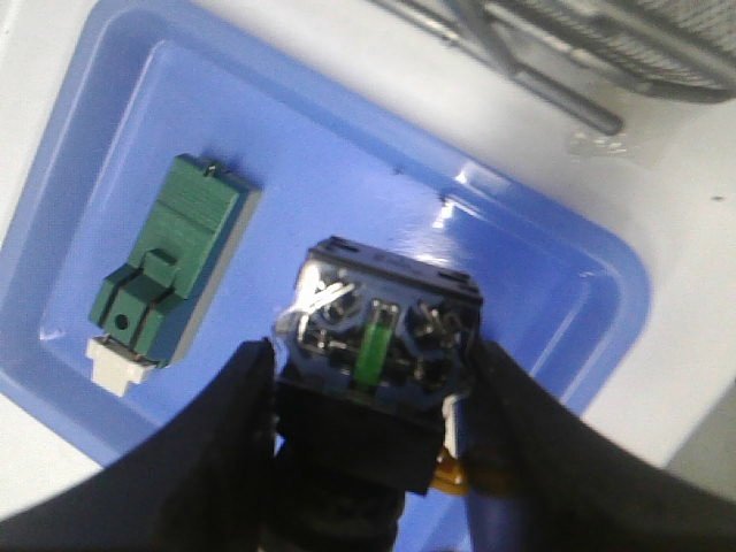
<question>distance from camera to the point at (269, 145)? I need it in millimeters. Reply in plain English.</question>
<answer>The z-distance from the camera to the point at (269, 145) is 328 mm.</answer>
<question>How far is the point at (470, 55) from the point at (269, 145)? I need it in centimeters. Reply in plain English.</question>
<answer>As the crow flies, the point at (470, 55) to the point at (269, 145) is 12.2 cm.</answer>
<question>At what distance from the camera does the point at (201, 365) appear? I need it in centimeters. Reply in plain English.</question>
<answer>The distance from the camera to the point at (201, 365) is 35.9 cm.</answer>
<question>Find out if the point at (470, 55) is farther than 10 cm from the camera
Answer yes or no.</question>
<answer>yes</answer>
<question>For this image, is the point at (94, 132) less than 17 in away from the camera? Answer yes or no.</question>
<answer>yes</answer>
